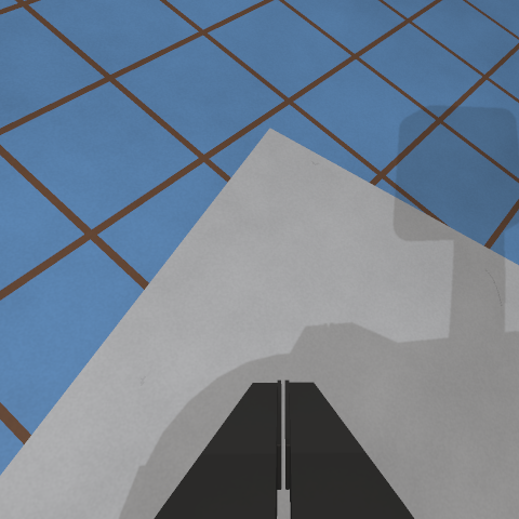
Q: What forward distance along the gripper's pointing direction separates the fingertips from pixel (388, 190), in m?
A: approximately 0.088 m
Q: Are the gripper and pixel (224, 265) aligned to within 0.03 m? True or false?
A: true
Q: What's the camera depth reading for pixel (16, 79), in m?
A: approximately 0.159 m
